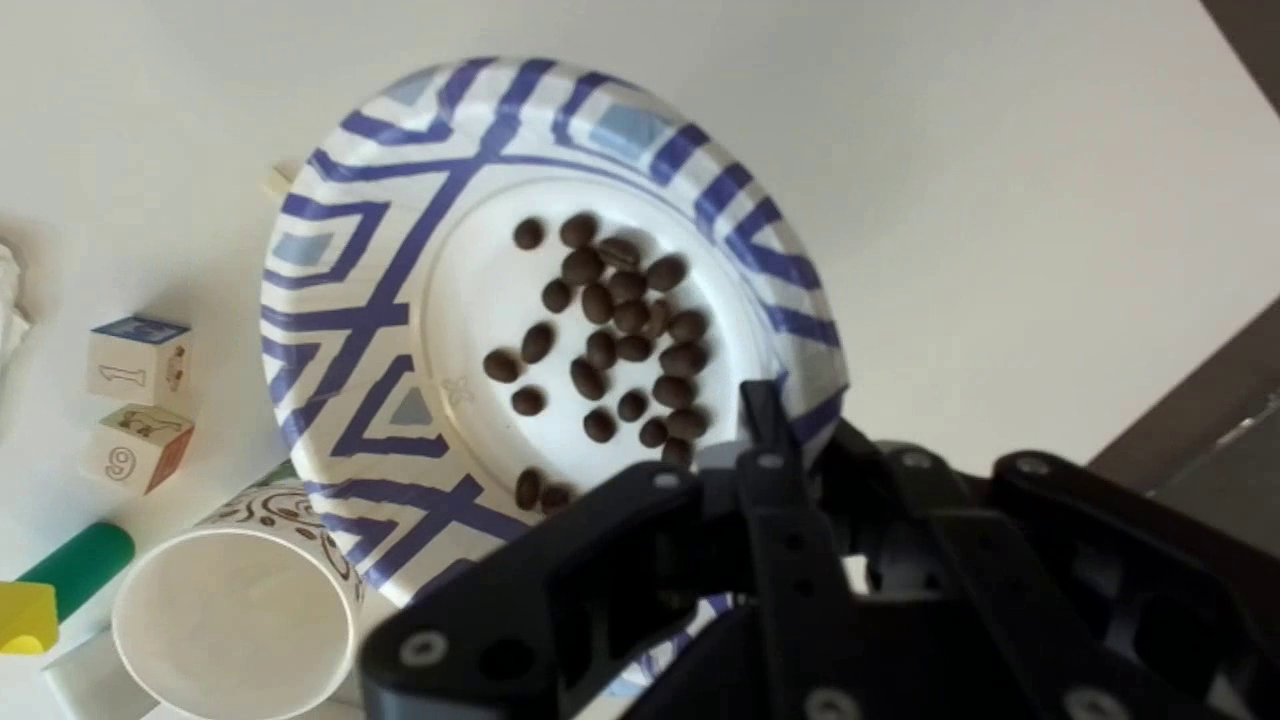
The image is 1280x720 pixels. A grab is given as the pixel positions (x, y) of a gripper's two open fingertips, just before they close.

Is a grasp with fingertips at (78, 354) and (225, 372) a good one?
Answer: Yes

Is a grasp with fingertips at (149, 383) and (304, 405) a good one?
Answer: No

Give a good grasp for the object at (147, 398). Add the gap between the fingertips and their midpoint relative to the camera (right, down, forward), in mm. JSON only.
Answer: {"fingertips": [[66, 328], [237, 369]], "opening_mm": 77, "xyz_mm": [-237, -7, 355]}

